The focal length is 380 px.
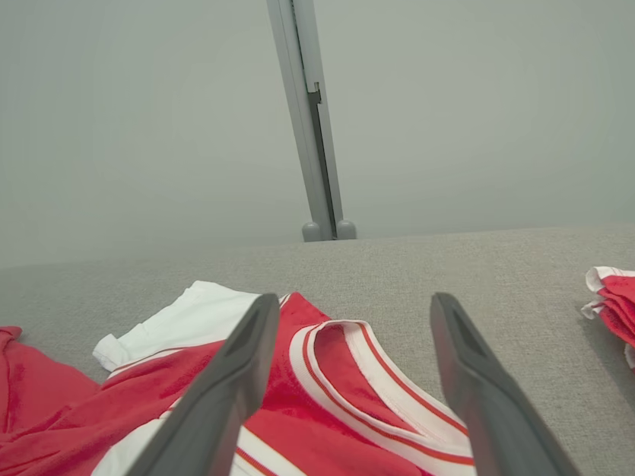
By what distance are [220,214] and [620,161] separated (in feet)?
2.54

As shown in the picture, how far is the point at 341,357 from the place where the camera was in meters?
0.26

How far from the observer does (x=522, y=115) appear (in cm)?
62.9

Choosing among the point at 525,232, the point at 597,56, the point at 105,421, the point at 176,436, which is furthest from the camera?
the point at 597,56

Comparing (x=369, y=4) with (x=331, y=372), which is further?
(x=369, y=4)

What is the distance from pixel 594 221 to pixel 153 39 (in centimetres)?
86.7

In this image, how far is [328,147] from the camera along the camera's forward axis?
2.355ft

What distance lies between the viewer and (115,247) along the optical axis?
2.960ft

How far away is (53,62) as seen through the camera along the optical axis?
722 millimetres

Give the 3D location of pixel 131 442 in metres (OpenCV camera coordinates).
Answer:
(-0.098, 0.108, 0.194)

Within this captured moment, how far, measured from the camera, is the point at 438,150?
68.3cm

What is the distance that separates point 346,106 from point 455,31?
20.6cm

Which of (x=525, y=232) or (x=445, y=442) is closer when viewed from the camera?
(x=445, y=442)

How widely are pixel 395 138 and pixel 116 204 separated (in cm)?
60.4

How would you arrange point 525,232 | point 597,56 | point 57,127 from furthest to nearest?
1. point 57,127
2. point 597,56
3. point 525,232

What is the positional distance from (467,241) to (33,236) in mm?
982

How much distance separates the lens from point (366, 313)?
1.024 feet

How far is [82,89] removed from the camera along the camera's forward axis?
0.74 meters

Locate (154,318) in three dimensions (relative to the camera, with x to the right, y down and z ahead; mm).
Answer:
(-150, 75, 351)

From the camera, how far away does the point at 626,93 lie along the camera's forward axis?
583mm

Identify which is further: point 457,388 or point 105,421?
point 105,421

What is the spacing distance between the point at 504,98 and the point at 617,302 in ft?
1.63

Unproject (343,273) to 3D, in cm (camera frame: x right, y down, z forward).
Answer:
(2.5, 3.6, 37.8)
